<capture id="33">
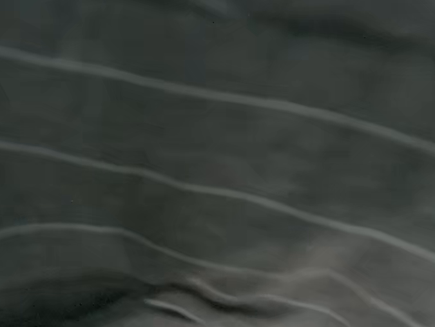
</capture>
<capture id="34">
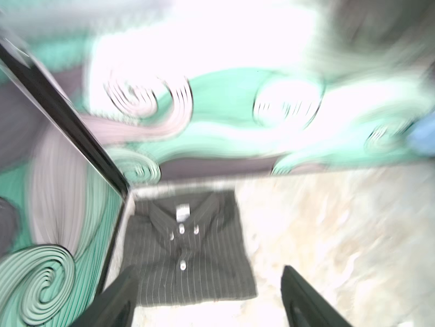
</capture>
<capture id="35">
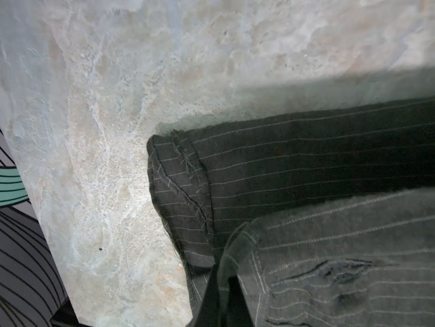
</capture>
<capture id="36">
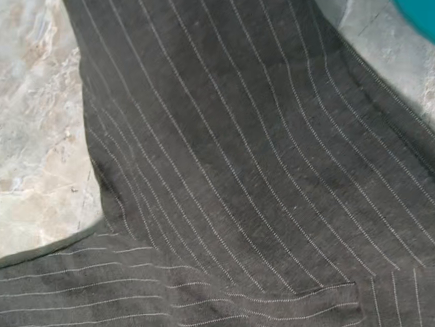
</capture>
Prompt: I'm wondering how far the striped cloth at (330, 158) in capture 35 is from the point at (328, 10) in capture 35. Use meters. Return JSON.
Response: {"value_m": 0.082}

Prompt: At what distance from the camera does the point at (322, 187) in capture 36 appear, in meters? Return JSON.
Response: {"value_m": 0.180}

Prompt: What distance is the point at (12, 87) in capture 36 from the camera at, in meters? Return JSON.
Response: {"value_m": 0.255}

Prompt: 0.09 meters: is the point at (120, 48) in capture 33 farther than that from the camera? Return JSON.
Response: {"value": false}

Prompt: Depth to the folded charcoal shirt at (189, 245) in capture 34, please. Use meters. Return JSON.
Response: {"value_m": 0.402}

